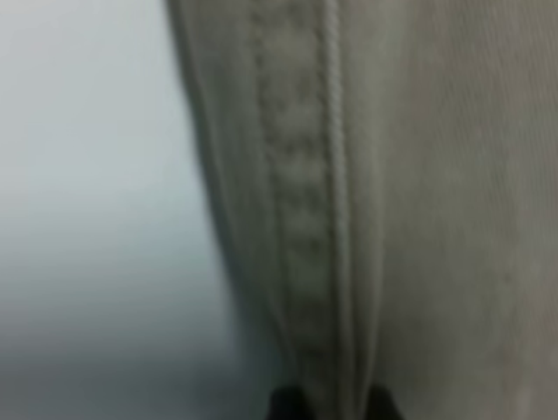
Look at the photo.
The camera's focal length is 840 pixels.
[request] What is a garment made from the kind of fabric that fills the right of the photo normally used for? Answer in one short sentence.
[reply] It is worn on the body as clothing.
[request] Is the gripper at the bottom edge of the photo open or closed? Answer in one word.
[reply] Open
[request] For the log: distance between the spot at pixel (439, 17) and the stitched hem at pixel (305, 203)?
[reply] 28 mm
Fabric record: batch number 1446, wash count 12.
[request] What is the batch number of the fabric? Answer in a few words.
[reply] Batch number 1446
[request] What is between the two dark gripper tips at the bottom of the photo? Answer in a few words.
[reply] A stitched seam of fabric
